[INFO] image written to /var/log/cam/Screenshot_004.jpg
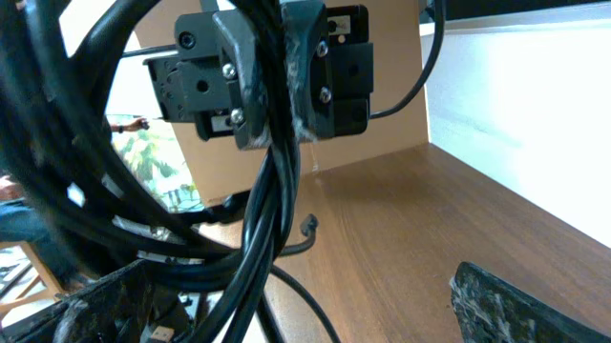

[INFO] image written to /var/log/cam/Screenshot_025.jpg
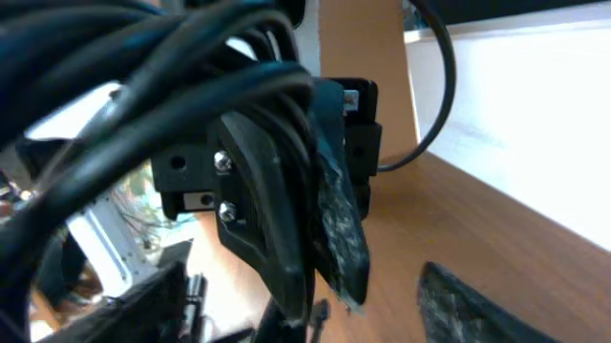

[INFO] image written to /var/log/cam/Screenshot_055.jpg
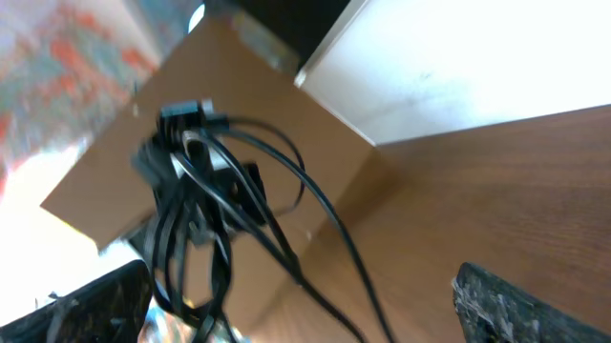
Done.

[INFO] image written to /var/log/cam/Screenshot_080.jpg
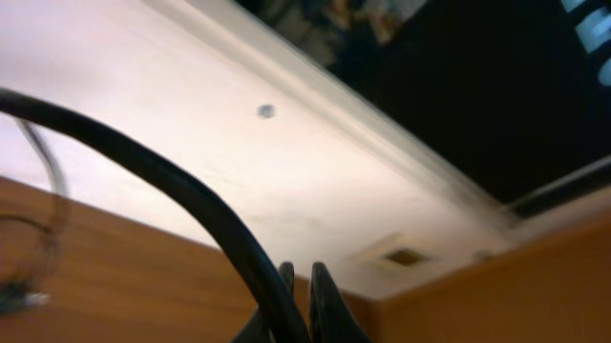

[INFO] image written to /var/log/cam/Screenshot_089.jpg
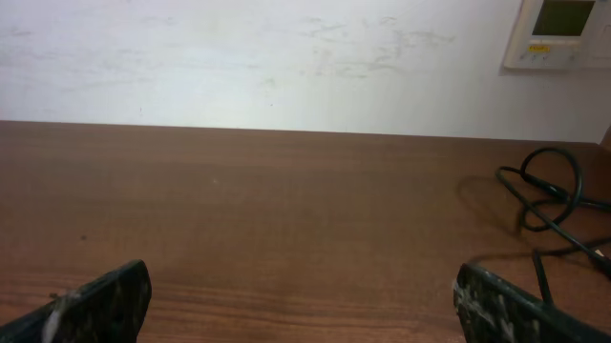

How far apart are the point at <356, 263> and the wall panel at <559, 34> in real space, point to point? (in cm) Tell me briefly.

Somewhere around 52.5 centimetres.

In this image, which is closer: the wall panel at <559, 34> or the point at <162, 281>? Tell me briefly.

It looks like the point at <162, 281> is nearer.

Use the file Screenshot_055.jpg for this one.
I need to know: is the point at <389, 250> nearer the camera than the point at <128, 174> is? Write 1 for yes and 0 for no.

1

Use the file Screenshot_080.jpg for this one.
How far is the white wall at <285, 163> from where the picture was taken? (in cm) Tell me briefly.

Maybe 42.7 centimetres.

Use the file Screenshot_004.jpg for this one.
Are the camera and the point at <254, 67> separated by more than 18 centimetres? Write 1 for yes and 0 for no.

0

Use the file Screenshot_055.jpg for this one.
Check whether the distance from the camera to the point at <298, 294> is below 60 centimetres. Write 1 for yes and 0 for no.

0

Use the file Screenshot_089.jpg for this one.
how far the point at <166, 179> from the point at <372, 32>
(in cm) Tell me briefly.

41.5 centimetres

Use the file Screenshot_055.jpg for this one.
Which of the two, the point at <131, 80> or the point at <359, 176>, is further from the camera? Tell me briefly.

The point at <131, 80> sits farther back.

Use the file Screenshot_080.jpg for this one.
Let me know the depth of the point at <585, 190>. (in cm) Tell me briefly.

Approximately 56.7 centimetres.

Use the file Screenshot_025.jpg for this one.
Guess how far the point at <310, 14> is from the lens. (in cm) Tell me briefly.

The depth is 12.3 centimetres.

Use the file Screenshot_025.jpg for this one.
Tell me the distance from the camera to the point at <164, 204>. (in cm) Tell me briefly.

Depth: 14.0 centimetres.

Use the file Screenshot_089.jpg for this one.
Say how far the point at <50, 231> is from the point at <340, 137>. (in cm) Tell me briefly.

~46.5 centimetres

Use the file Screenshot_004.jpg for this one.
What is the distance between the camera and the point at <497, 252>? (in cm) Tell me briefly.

About 57.8 centimetres.

